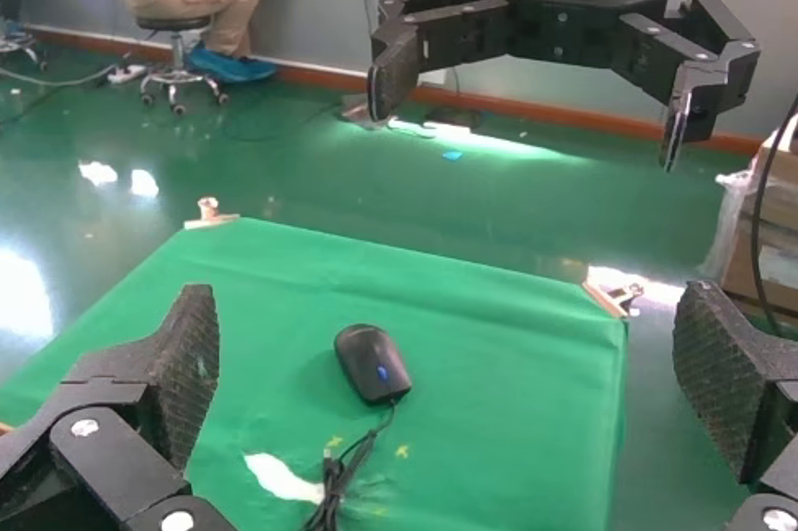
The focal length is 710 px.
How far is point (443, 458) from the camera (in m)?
0.65
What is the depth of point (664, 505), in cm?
132.3
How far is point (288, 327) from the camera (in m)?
0.78
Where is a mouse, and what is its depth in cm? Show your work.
Position in the image: (365, 348)
Endpoints: (347, 376), (398, 350)
Size in pixels = sqrt((398 - 347)^2 + (376 - 350)^2) = 57 px
Actual size: about 5.7 cm
Distance from the camera = focal length * actual size / size in pixels = 710 * 5.7 / 57 = 71.0 cm
